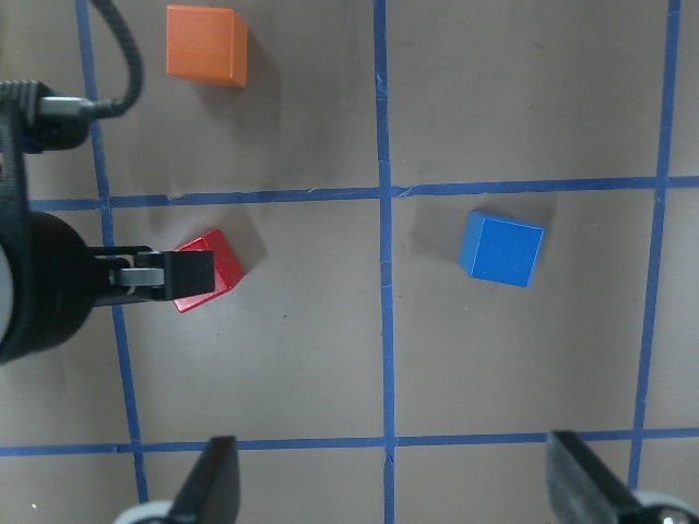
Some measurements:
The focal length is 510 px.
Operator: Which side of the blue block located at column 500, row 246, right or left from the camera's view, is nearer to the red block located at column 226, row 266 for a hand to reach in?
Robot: left
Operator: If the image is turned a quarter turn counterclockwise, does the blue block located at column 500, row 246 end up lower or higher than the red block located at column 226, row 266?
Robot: higher
